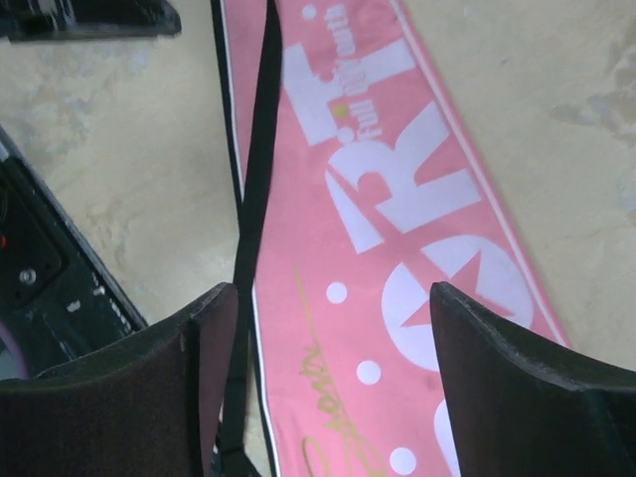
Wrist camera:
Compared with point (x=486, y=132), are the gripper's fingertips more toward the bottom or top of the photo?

bottom

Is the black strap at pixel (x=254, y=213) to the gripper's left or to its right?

left

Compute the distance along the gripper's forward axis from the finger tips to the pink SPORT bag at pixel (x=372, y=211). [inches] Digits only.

5.5

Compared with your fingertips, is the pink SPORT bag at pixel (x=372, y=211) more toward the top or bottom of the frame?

top

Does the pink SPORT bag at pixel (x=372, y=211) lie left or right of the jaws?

right

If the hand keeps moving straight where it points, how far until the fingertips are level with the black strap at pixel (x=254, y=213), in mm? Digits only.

148

